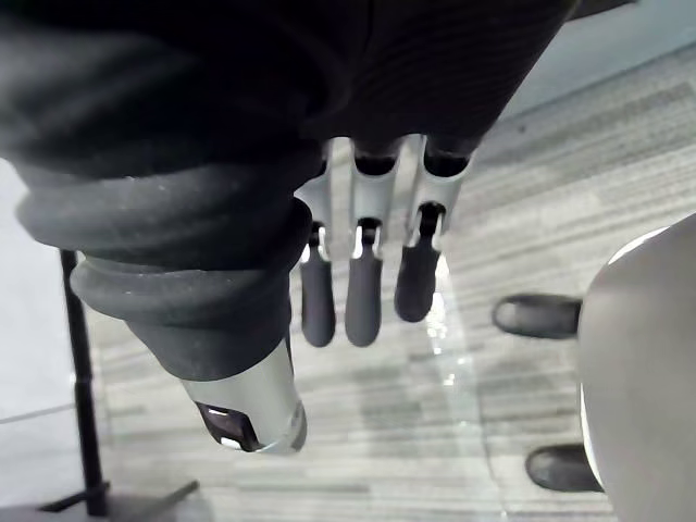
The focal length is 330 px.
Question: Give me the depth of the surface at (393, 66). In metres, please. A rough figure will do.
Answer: 0.06 m

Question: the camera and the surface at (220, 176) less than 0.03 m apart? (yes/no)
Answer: No

